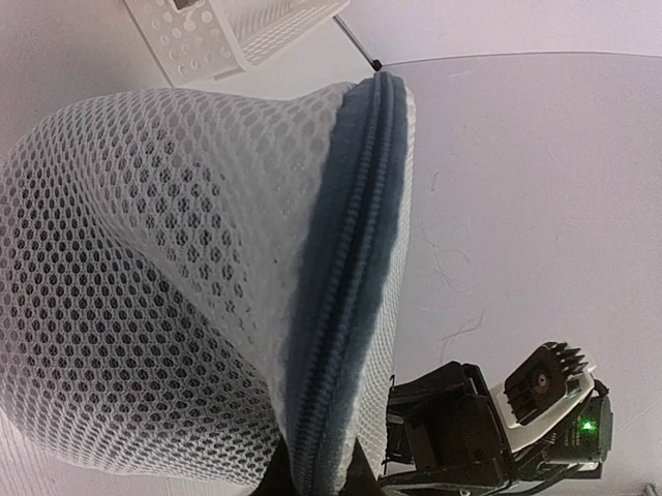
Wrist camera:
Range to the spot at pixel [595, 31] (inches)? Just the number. 19.3
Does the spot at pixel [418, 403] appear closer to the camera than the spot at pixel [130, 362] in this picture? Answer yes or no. No
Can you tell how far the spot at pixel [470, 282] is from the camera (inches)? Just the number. 27.5
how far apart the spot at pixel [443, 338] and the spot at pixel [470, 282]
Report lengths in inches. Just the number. 5.3
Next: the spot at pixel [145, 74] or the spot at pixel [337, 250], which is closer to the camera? spot at pixel [337, 250]
